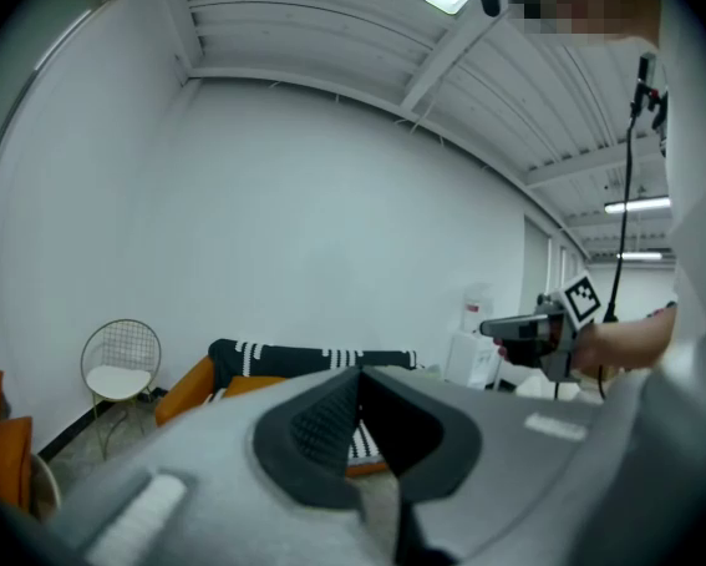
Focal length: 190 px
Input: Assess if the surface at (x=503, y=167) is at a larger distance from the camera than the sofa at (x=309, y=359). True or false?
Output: true
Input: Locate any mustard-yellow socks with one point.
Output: not in view
